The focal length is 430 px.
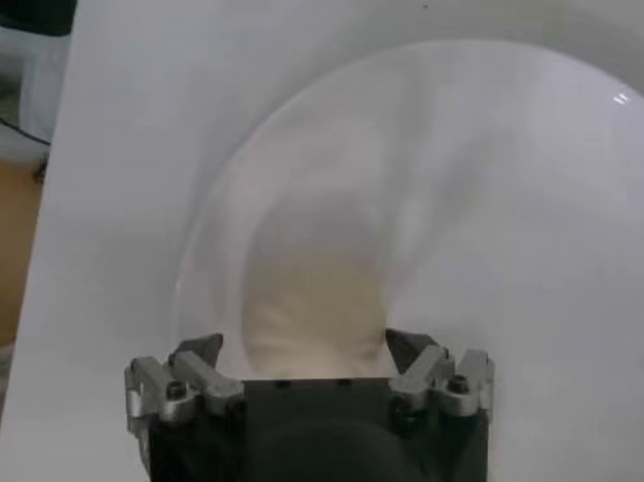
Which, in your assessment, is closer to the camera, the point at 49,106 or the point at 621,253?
the point at 621,253

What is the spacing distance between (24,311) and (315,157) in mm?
191

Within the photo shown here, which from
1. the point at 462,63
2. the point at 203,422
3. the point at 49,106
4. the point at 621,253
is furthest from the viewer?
the point at 49,106

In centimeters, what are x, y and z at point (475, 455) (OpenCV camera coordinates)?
(4.8, 6.8, 13.8)

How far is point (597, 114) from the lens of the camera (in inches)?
9.49

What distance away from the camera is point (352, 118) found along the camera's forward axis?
0.23 metres

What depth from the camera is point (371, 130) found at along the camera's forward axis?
23.6 cm

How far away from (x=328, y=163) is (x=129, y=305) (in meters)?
0.14

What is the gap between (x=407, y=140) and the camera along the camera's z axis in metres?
0.24

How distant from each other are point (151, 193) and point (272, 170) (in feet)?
0.24

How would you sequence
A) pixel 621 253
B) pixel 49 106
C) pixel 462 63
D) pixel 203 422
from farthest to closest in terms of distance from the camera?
pixel 49 106 > pixel 621 253 > pixel 462 63 > pixel 203 422

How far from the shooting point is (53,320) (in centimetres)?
24.1

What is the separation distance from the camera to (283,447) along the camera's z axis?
12.5 cm

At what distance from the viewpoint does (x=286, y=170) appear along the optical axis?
0.763 ft

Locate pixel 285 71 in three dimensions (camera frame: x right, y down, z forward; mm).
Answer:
(-22, -98, 250)

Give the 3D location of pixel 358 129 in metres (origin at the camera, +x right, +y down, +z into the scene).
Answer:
(0.019, -0.060, 0.235)

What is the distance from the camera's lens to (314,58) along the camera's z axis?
251 mm

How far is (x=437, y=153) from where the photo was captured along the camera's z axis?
0.24 metres

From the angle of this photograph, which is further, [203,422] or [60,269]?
[60,269]

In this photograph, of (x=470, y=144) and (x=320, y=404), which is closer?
(x=320, y=404)

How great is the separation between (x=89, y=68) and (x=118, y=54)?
0.02 meters

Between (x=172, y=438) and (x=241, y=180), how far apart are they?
0.13m

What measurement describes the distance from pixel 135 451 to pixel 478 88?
281mm
